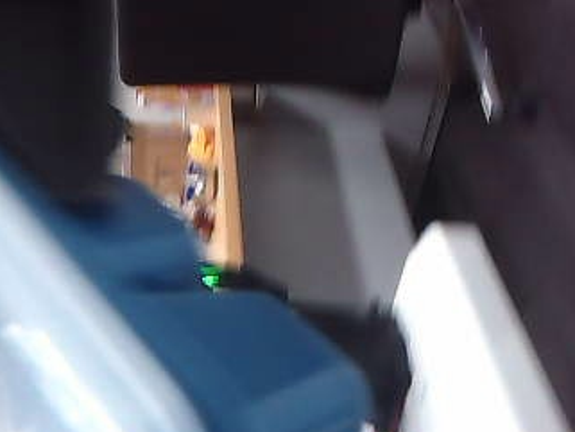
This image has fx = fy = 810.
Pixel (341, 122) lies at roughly 242 centimeters from the camera.
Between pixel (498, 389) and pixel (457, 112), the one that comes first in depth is pixel (498, 389).
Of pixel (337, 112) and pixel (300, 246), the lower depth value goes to pixel (300, 246).
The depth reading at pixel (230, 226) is 193 centimeters.
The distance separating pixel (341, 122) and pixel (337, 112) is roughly 5 centimeters.
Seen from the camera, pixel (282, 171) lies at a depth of 225 centimeters.
